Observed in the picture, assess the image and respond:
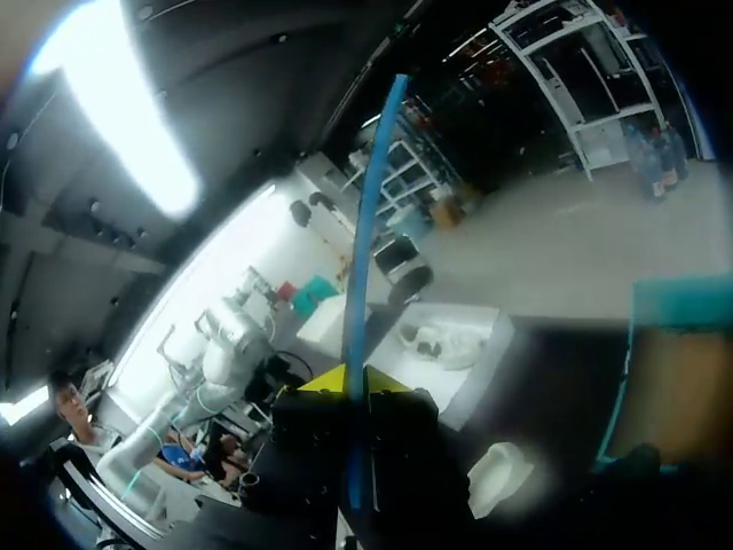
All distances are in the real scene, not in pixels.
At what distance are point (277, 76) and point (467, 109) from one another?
3179mm

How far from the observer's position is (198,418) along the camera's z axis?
55.5 cm

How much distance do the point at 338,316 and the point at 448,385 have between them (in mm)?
662

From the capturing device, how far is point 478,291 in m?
1.84

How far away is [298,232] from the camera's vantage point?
457.0cm

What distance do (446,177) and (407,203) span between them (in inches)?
41.12

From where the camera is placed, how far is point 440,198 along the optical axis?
3.11 meters

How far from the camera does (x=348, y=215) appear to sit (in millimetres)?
4973

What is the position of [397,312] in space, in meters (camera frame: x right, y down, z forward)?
(0.170, 0.156, 1.039)

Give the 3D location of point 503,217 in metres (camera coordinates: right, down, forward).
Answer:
(1.640, -0.673, 2.339)

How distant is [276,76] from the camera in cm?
229.6

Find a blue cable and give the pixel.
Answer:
[364, 229]

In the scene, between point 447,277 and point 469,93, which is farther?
point 469,93

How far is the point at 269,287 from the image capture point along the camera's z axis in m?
1.64

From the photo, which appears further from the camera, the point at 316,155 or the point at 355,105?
the point at 316,155

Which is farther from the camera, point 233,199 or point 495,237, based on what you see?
point 233,199

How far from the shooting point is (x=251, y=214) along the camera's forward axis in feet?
13.94

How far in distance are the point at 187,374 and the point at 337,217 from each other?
13.308 feet
